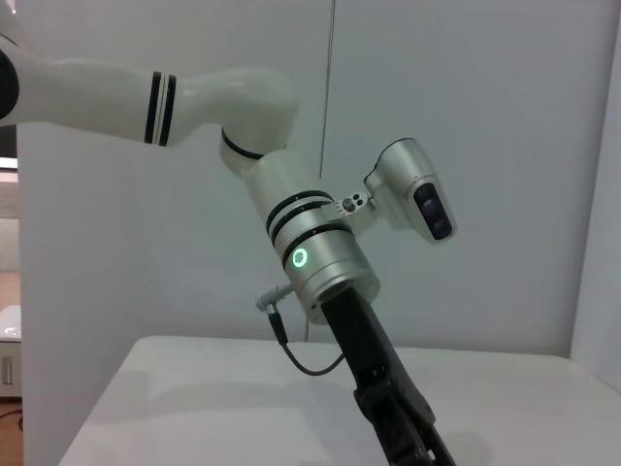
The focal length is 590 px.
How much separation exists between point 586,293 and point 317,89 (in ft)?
1.541

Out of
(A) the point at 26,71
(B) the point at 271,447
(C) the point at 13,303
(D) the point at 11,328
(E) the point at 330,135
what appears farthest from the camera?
(C) the point at 13,303

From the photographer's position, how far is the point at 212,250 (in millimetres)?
801

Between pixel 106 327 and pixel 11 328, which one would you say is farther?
pixel 11 328

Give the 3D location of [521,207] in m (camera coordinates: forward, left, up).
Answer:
(0.817, -0.283, 0.038)

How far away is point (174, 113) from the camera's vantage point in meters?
0.466

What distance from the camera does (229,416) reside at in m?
0.587

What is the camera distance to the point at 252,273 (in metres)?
0.811

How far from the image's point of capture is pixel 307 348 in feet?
2.605

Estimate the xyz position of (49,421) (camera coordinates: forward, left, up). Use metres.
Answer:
(0.848, 0.381, -0.267)

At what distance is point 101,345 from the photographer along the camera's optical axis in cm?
82.3

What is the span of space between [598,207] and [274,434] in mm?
546

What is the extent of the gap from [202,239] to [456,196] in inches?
13.85

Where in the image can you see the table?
[194,398]

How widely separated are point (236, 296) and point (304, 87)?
29.8 cm

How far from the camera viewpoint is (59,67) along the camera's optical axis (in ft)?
1.397

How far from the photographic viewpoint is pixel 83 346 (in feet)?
2.700

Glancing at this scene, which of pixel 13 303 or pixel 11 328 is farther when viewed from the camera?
pixel 13 303
